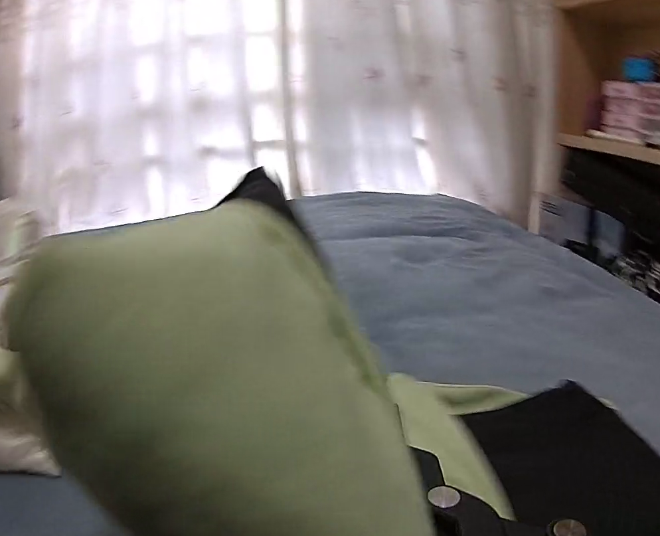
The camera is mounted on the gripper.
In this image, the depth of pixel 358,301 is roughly 57 centimetres.
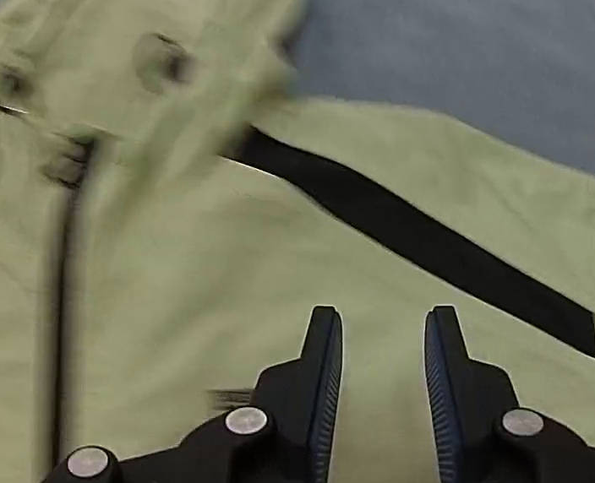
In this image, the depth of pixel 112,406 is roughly 18 centimetres.
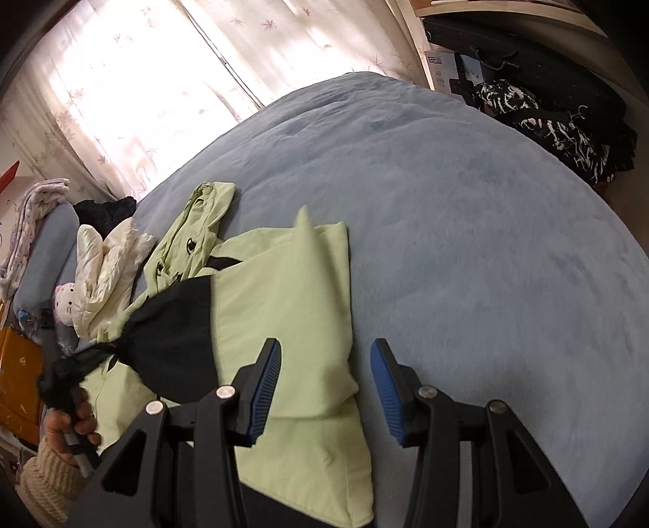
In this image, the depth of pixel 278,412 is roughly 18 centimetres.
